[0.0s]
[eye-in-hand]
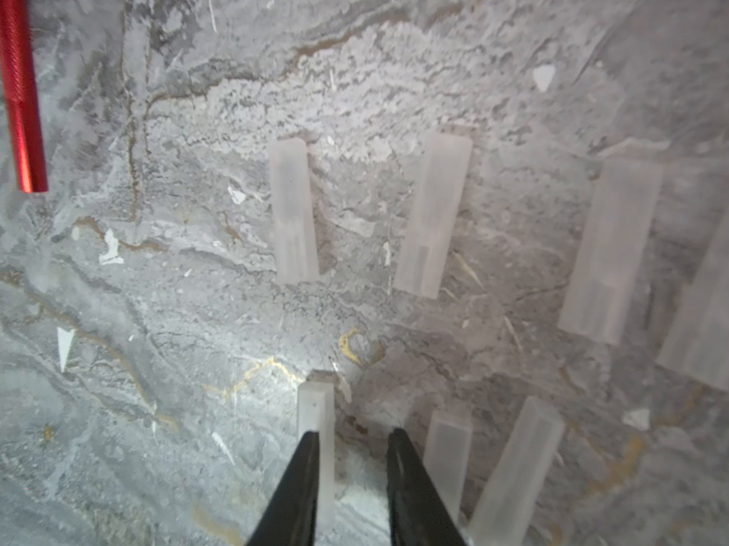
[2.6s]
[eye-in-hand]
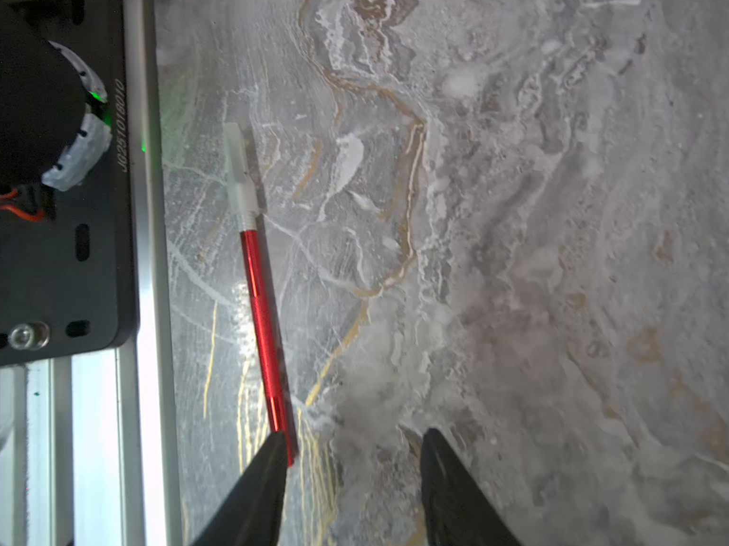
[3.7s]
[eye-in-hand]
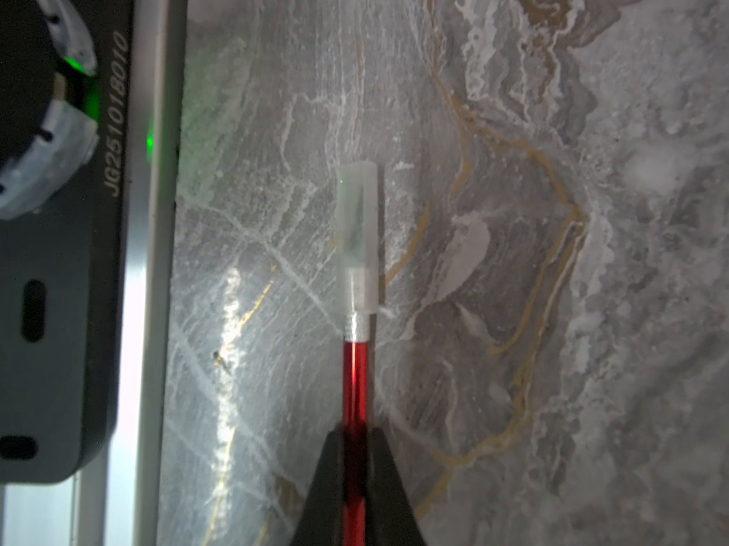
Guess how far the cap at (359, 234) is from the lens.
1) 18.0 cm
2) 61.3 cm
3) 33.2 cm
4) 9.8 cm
4) 9.8 cm
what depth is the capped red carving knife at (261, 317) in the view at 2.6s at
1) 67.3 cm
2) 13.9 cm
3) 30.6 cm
2) 13.9 cm
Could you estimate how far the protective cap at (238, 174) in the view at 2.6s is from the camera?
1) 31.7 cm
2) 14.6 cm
2) 14.6 cm
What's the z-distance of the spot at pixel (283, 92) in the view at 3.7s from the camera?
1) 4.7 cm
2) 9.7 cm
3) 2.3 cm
2) 9.7 cm
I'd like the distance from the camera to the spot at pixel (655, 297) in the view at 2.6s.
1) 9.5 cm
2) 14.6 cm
2) 14.6 cm
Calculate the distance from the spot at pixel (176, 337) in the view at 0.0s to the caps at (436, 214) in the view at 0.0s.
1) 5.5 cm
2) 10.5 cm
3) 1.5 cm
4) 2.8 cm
2) 10.5 cm
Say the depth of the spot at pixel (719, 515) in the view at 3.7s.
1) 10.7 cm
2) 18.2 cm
1) 10.7 cm
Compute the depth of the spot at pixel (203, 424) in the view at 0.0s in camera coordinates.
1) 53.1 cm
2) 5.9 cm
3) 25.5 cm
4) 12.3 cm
4) 12.3 cm
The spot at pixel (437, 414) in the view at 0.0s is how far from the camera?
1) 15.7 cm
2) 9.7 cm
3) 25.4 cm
2) 9.7 cm
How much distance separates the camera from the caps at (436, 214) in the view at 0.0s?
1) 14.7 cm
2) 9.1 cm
2) 9.1 cm
